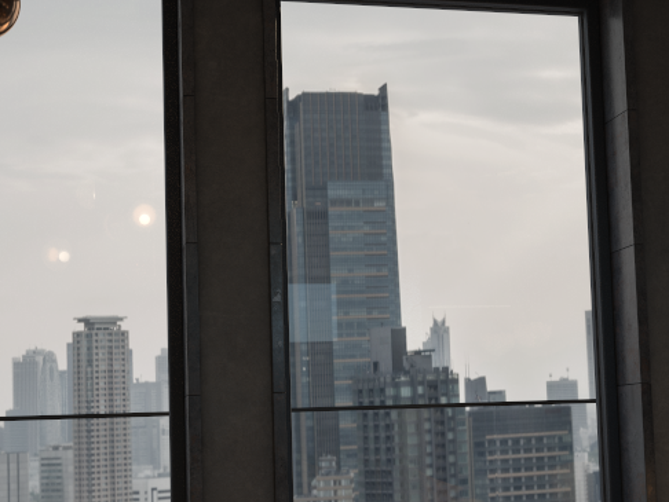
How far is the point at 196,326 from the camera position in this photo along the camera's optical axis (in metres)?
4.82

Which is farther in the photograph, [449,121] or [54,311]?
[449,121]

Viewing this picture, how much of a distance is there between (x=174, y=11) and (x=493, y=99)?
1.45 meters

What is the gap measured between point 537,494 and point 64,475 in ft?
6.61

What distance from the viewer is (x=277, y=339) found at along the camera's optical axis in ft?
16.0

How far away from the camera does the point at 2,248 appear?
16.5 ft

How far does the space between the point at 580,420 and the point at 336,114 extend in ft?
5.68

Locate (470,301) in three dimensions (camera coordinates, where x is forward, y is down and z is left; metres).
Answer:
(5.34, 0.23, -0.60)

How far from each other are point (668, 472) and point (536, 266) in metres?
1.08

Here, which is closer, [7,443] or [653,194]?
[7,443]

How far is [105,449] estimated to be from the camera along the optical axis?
16.3 feet

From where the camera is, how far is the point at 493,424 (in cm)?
527

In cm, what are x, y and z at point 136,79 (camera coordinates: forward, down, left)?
(524, -72, 82)

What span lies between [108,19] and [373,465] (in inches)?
86.1

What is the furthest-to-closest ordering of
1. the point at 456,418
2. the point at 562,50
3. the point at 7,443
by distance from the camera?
the point at 562,50
the point at 456,418
the point at 7,443

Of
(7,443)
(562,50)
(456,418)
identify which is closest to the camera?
(7,443)

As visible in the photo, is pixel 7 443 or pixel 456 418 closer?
pixel 7 443

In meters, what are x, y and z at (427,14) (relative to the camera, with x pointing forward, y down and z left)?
(5.51, -1.06, -0.42)

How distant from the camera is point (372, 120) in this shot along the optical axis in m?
5.39

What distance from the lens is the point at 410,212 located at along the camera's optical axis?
536cm

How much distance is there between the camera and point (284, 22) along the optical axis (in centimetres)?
539

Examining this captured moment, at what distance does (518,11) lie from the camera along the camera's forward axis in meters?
5.59

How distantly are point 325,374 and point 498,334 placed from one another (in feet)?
2.62
